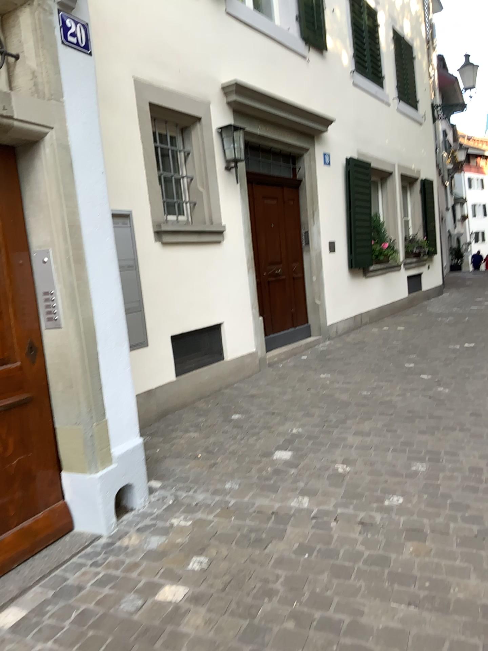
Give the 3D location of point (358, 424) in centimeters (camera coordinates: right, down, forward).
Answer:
(83, 76, 388)

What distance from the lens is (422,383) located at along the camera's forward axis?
482 centimetres

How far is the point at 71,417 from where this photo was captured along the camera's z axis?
2.52 m

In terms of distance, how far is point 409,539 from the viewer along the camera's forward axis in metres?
2.34

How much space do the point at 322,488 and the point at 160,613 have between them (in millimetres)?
1201

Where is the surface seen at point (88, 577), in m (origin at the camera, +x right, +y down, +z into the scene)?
(-0.63, 1.06, 2.23)

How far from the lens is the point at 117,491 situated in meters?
2.82

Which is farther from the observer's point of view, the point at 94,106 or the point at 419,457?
the point at 419,457

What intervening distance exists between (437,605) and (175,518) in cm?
128

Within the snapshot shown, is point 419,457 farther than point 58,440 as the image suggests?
Yes

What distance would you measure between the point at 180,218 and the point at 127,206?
722 mm

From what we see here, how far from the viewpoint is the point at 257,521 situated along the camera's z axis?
2.59 meters

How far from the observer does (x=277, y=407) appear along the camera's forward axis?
441 cm

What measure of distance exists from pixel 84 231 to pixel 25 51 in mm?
806

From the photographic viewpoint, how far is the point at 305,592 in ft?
6.66

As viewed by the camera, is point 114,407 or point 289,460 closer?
point 114,407

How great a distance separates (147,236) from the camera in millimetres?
4195

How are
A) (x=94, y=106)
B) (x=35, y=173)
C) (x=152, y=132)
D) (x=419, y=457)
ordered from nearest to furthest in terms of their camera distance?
(x=35, y=173)
(x=94, y=106)
(x=419, y=457)
(x=152, y=132)

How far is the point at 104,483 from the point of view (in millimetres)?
2619

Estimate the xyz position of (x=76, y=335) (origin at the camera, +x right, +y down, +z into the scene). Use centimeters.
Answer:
(-78, 8, 254)

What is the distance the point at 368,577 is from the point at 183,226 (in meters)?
3.29

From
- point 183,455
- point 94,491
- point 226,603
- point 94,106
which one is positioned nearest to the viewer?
point 226,603

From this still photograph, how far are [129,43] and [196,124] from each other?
3.22ft
